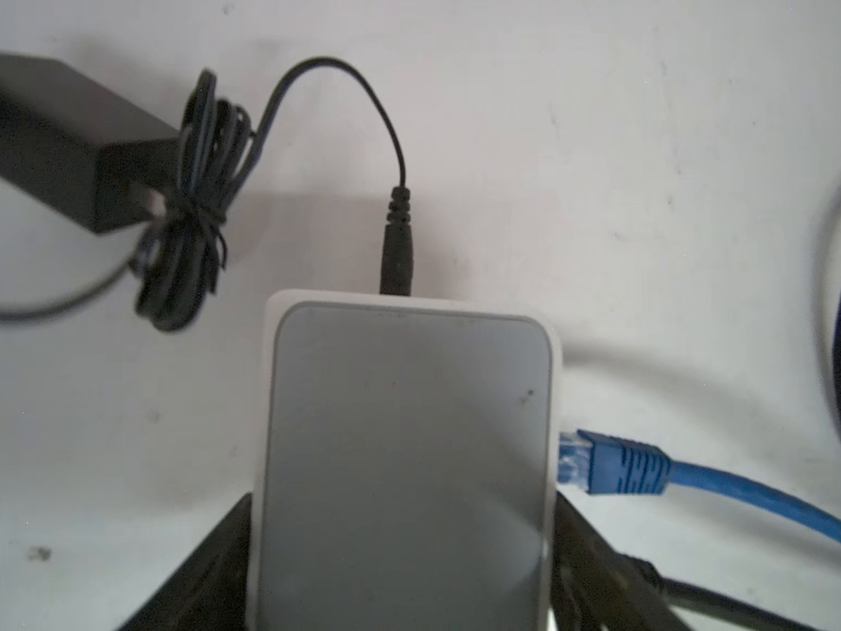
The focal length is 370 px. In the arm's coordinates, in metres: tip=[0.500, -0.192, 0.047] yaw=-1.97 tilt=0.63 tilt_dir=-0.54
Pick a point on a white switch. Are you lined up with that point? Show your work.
White switch: at (408, 409)
Going straight down, the gripper lands at: (394, 509)
Gap right in the image ≈ 0.001 m
Gap up in the image ≈ 0.025 m
Image right, in the arm's axes = (cos(yaw), sin(yaw)) = (cos(-1.97), sin(-1.97)) = (-0.389, -0.921)
Image up, in the arm's axes = (-sin(yaw), cos(yaw)) = (0.921, -0.389)
Move = gap right × image right + gap up × image up = 0.001 × (-0.389, -0.921) + 0.025 × (0.921, -0.389) = (0.023, -0.011) m
Goal = tip + move = (0.500, -0.192) + (0.023, -0.011) = (0.523, -0.203) m
Distance to move = √(0.023² + (-0.011)²) = 0.025 m
Lined up (within 0.02 m)? 0.025 ≥ 0.02, so no
